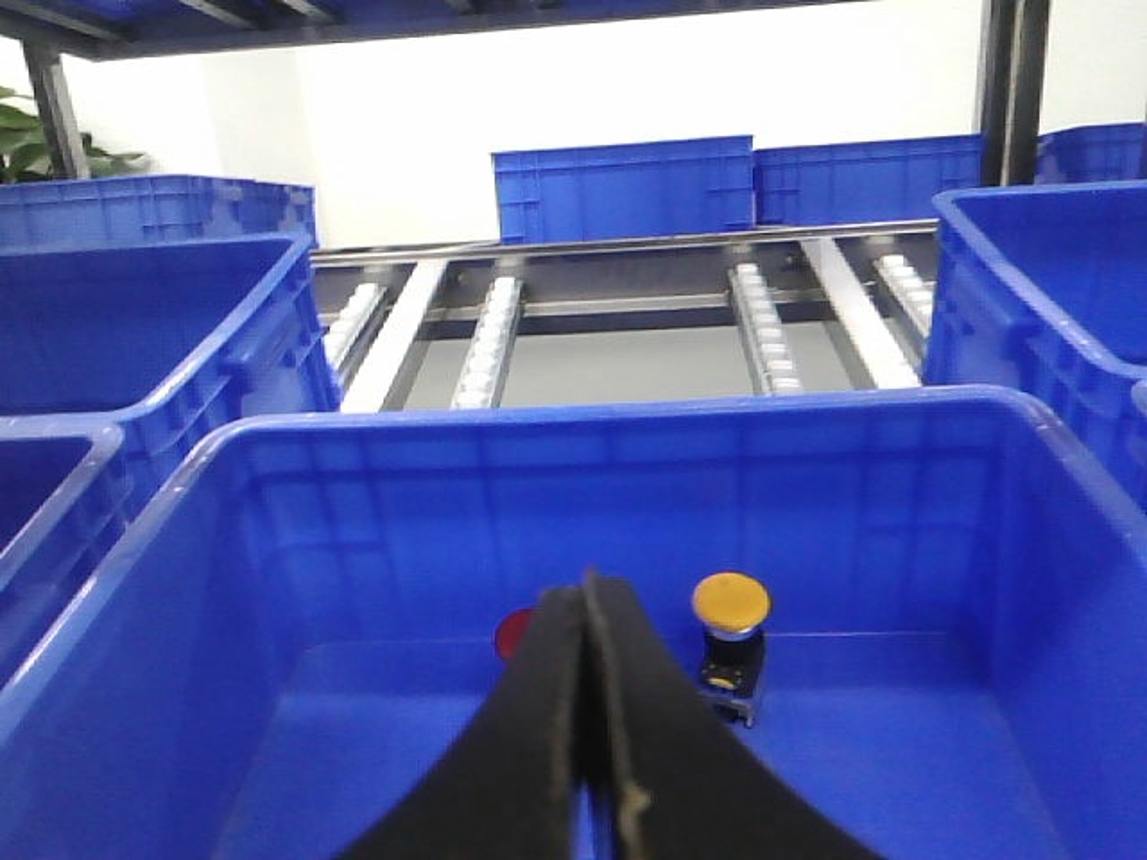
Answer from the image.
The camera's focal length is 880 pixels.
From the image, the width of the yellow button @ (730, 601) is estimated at 3.8cm.
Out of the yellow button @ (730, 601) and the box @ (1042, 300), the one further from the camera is the box.
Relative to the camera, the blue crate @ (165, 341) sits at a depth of 80.4cm.
